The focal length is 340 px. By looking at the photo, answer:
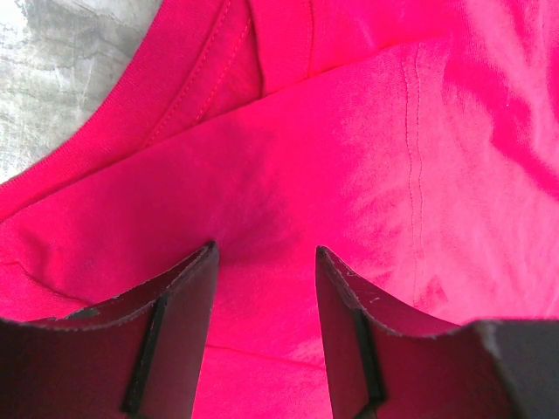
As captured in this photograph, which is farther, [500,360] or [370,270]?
[370,270]

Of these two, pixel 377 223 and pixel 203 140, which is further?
pixel 377 223

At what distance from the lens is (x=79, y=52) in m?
0.101

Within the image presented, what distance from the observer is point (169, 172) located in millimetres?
127

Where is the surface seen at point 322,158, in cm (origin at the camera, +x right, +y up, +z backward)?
(1.9, 2.3, -15.0)

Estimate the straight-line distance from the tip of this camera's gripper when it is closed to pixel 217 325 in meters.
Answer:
0.046

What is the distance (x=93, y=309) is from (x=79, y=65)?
2.89 inches

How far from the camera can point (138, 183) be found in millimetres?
124

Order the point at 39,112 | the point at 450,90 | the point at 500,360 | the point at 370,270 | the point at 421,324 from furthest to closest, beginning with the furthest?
the point at 370,270
the point at 450,90
the point at 39,112
the point at 421,324
the point at 500,360

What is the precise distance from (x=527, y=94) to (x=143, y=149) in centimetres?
20.8

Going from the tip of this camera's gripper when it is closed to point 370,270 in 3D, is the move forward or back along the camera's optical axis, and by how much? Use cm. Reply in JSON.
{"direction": "forward", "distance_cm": 4.5}

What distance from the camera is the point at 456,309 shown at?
0.263 meters

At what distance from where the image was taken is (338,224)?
168mm

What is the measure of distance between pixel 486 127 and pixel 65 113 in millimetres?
207

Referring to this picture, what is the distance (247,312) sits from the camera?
16.8 centimetres

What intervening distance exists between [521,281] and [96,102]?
34.9cm

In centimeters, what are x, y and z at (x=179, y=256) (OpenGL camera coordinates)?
(-4.1, -1.9, -14.2)

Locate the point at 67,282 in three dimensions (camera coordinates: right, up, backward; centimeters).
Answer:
(-7.9, -2.6, -12.6)

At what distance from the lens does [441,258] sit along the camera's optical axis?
0.741ft

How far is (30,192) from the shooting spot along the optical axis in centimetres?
11.0

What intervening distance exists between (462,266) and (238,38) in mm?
216

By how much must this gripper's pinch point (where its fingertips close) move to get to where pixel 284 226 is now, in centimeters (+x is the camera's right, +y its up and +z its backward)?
(0.9, 1.1, -0.4)

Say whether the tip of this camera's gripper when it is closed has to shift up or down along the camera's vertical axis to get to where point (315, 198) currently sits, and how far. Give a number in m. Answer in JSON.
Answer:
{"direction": "up", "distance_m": 0.024}

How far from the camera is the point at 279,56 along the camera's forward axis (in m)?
0.125

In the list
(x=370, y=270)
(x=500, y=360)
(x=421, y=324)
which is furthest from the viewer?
(x=370, y=270)

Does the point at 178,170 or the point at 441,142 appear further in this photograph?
the point at 441,142

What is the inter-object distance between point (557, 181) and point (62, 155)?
12.37 inches
